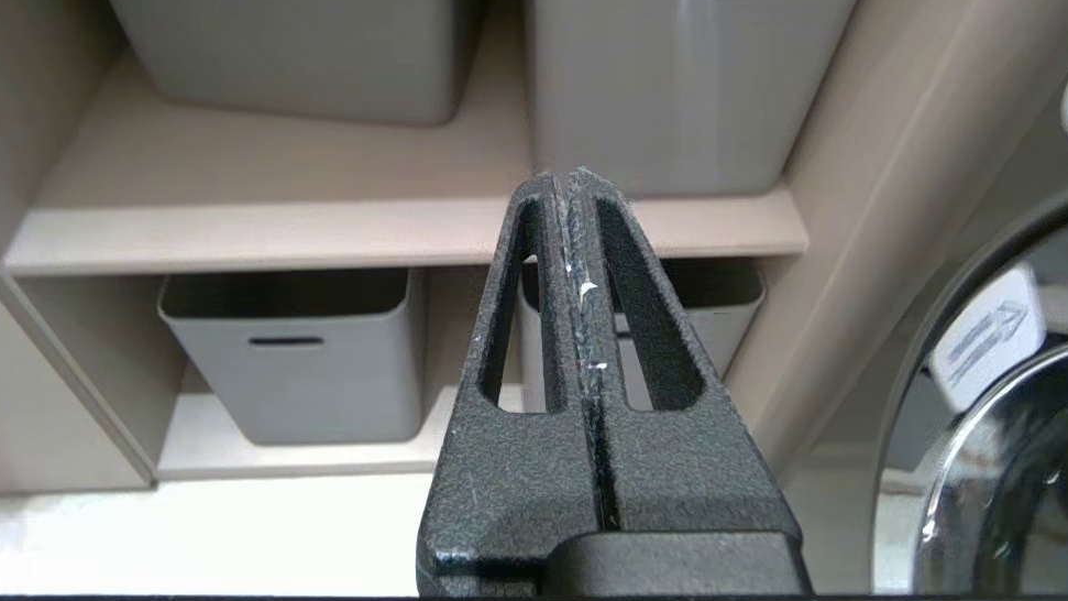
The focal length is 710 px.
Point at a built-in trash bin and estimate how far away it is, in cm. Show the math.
Pixel: (305, 338)
Opposite edges: (193, 360), (421, 354)
Span in the image = √((421 − 193)² + (360 − 354)²) = 228 px
Actual span ≈ 24.4 cm
Distance from the camera = focal length × actual span / span in the image = 710 × 24.4 / 228 = 76.0 cm
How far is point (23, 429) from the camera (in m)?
0.779
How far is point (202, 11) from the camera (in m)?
0.660
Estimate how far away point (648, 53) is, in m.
0.541
